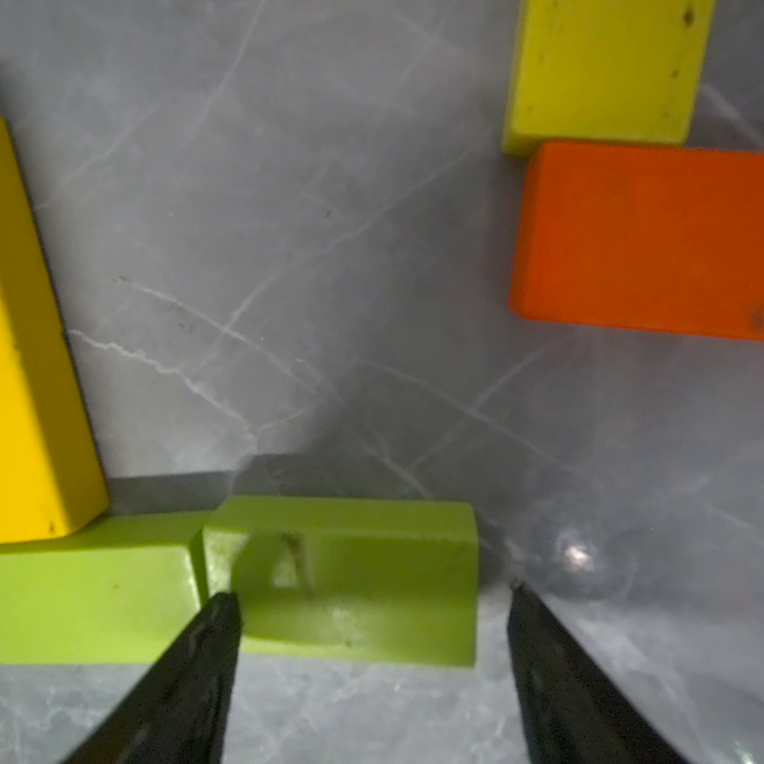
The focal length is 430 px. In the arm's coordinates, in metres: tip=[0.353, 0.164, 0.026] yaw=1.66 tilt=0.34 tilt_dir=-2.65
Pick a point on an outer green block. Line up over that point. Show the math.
Outer green block: at (346, 581)
Going straight down, the gripper lands at: (357, 620)
Offset right in the image ≈ -0.002 m
Offset up in the image ≈ 0.011 m
Image right, in the arm's axes = (cos(yaw), sin(yaw)) = (cos(1.66), sin(1.66)) = (-0.089, 0.996)
Image up, in the arm's axes = (-sin(yaw), cos(yaw)) = (-0.996, -0.089)
Move = offset right × image right + offset up × image up = -0.002 × (-0.089, 0.996) + 0.011 × (-0.996, -0.089) = (-0.011, -0.003) m
Goal = tip + move = (0.353, 0.164) + (-0.011, -0.003) = (0.342, 0.161) m
Distance to move = √((-0.011)² + (-0.003)²) = 0.011 m
Lined up before the move (within 0.02 m)? 0.011 < 0.02, so yes
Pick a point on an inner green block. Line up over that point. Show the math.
Inner green block: at (88, 589)
Going straight down, the gripper lands at: (357, 620)
Offset right in the image ≈ -0.064 m
Offset up in the image ≈ 0.002 m
Image right, in the arm's axes = (cos(yaw), sin(yaw)) = (cos(1.66), sin(1.66)) = (-0.089, 0.996)
Image up, in the arm's axes = (-sin(yaw), cos(yaw)) = (-0.996, -0.089)
Move = offset right × image right + offset up × image up = -0.064 × (-0.089, 0.996) + 0.002 × (-0.996, -0.089) = (0.004, -0.064) m
Goal = tip + move = (0.353, 0.164) + (0.004, -0.064) = (0.357, 0.100) m
Distance to move = √(0.004² + (-0.064)²) = 0.064 m
Lined up before the move (within 0.02 m)? 0.064 ≥ 0.02, so no
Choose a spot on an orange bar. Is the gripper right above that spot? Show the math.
Orange bar: at (724, 244)
Going straight down, the gripper lands at: (357, 620)
Offset right in the image ≈ 0.064 m
Offset up in the image ≈ 0.075 m
Image right, in the arm's axes = (cos(yaw), sin(yaw)) = (cos(1.66), sin(1.66)) = (-0.089, 0.996)
Image up, in the arm's axes = (-sin(yaw), cos(yaw)) = (-0.996, -0.089)
Move = offset right × image right + offset up × image up = 0.064 × (-0.089, 0.996) + 0.075 × (-0.996, -0.089) = (-0.080, 0.057) m
Goal = tip + move = (0.353, 0.164) + (-0.080, 0.057) = (0.273, 0.221) m
Distance to move = √((-0.080)² + 0.057²) = 0.098 m
Lined up (within 0.02 m)? 0.098 ≥ 0.02, so no
